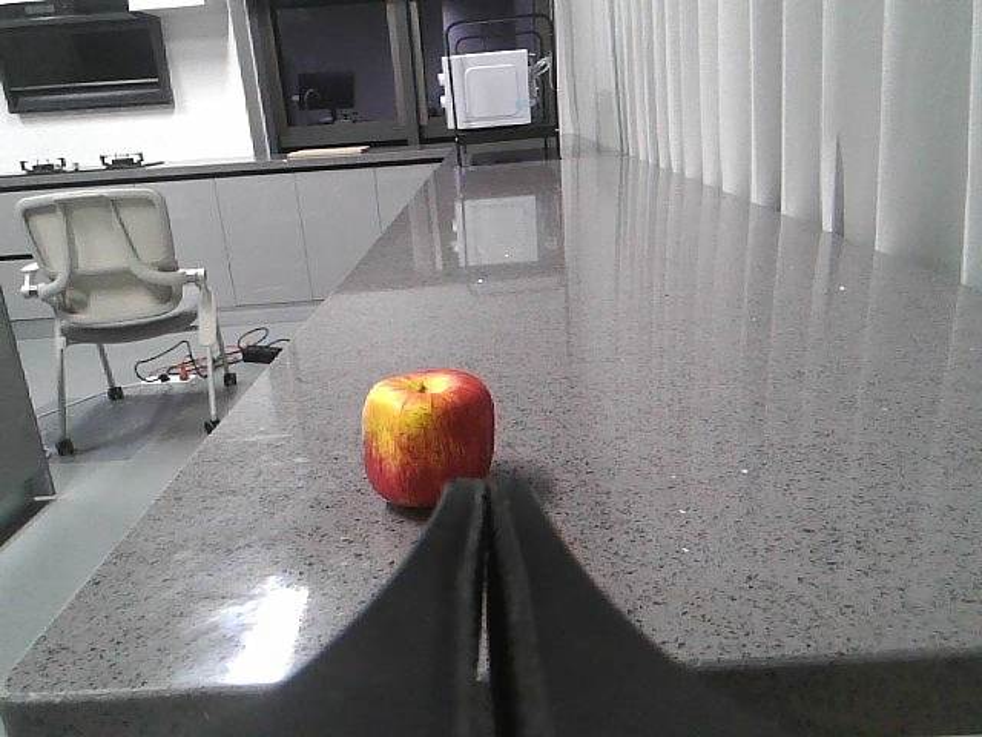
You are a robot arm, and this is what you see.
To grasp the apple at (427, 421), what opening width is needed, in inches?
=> 2.6 in.
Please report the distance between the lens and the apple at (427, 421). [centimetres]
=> 36.7 cm.
